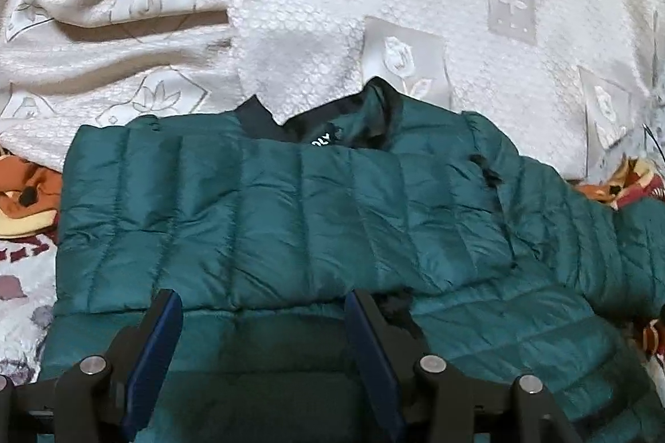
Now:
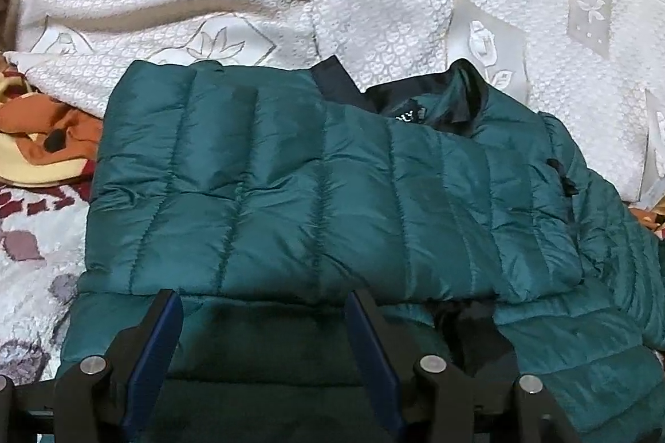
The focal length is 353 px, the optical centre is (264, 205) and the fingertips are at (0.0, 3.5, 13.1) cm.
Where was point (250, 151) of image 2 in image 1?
[177, 192]
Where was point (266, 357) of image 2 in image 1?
[193, 353]
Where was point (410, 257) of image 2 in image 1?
[313, 264]
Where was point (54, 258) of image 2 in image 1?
[34, 295]
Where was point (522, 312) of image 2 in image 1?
[443, 301]
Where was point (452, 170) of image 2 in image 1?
[363, 182]
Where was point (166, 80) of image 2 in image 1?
[107, 140]
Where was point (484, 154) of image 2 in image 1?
[398, 162]
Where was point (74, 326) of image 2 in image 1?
[49, 342]
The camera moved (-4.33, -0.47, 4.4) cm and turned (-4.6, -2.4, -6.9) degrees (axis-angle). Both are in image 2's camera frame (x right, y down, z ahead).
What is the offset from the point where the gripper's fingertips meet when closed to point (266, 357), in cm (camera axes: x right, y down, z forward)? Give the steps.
In image 1: (193, 353)
Lens distortion: too large to triangulate
Depth ≈ 14.9 cm
Right of the camera ≈ 0.1 cm
Down from the camera ≈ 6.9 cm
Offset = (right, down, depth) - fingertips = (0.1, 6.9, 14.9) - (0.0, 3.5, 13.1) = (0.1, 3.4, 1.8) cm
Between the fingers? no
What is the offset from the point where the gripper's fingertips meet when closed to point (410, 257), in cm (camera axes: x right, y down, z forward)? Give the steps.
In image 1: (313, 264)
Lens distortion: too large to triangulate
Depth ≈ 18.3 cm
Right of the camera ≈ 8.1 cm
Down from the camera ≈ 2.9 cm
Offset = (right, down, depth) - fingertips = (8.1, 2.9, 18.3) - (0.0, 3.5, 13.1) = (8.1, -0.6, 5.2) cm
Between the fingers? no
